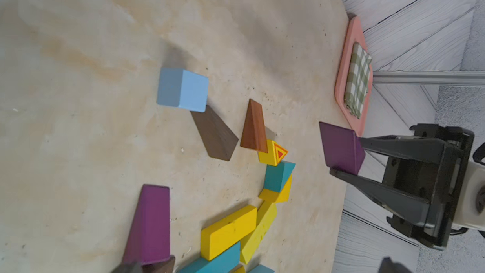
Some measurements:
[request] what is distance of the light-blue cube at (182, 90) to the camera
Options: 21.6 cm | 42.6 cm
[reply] 21.6 cm
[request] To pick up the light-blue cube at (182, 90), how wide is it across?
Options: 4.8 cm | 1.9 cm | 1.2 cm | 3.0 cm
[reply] 3.0 cm
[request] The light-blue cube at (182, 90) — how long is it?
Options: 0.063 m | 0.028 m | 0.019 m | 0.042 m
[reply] 0.042 m
